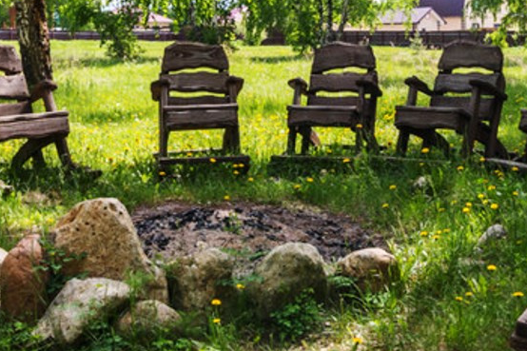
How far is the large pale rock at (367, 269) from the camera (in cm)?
437.5
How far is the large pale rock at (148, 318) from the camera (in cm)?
384.6
